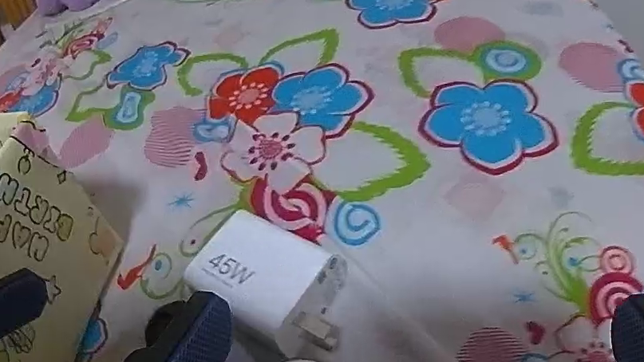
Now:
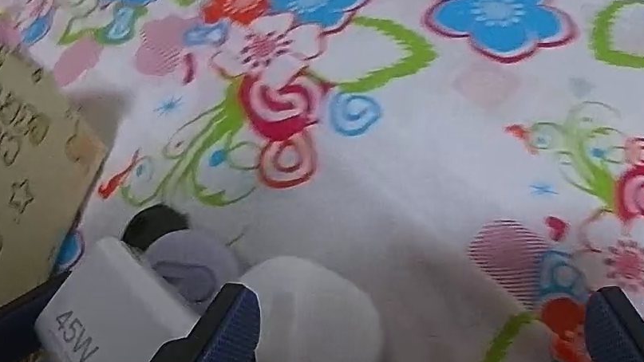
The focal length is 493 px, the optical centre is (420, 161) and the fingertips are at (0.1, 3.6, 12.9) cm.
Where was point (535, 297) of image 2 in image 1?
out of view
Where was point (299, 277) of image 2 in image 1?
out of view
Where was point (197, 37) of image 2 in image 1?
[205, 132]
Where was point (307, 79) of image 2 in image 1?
[311, 186]
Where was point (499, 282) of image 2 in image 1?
out of view
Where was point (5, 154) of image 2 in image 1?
[35, 252]
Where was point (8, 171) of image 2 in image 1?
[38, 268]
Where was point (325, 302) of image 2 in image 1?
out of view
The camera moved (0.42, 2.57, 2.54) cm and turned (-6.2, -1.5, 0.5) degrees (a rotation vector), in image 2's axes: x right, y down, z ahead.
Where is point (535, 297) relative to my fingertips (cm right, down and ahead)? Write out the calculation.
Match in image 1: out of view, so can't triangulate
Depth by eye: about 15.7 cm
Right of the camera: about 3.8 cm
Down from the camera: about 4.5 cm
Offset = (right, down, depth) - fingertips = (3.8, 4.5, 15.7) - (0.1, 3.6, 12.9) = (3.7, 0.9, 2.8) cm
Would closing now pinch that exact spot? no
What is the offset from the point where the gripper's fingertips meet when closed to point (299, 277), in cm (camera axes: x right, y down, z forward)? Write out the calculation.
Match in image 1: out of view, so can't triangulate
Depth by eye: about 15.1 cm
Right of the camera: about -3.9 cm
Down from the camera: about 3.7 cm
Offset = (right, down, depth) - fingertips = (-3.9, 3.7, 15.1) - (0.1, 3.6, 12.9) = (-4.0, 0.1, 2.2) cm
Would closing now pinch that exact spot? no
